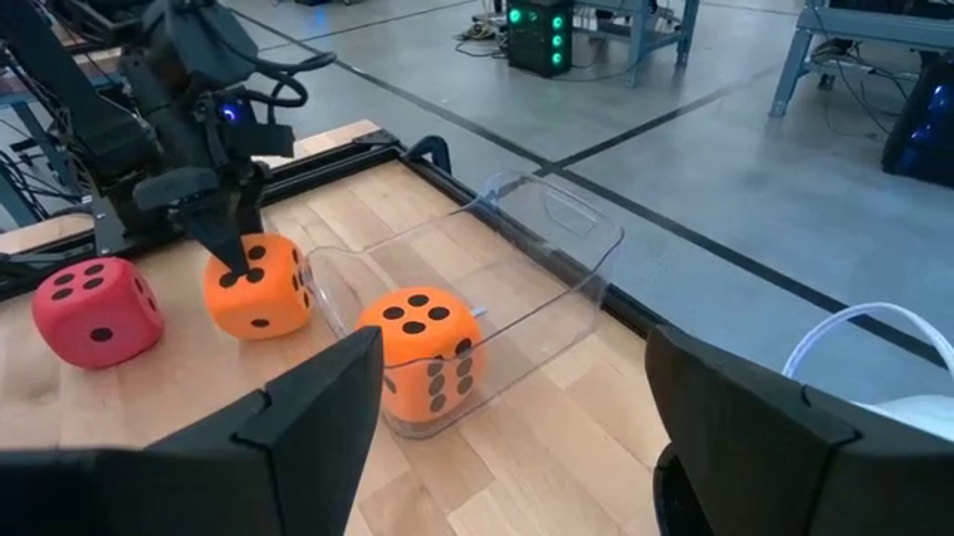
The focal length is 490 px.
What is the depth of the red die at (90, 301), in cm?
48.5
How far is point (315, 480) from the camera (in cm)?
7.2
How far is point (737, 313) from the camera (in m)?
1.631
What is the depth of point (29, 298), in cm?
57.3
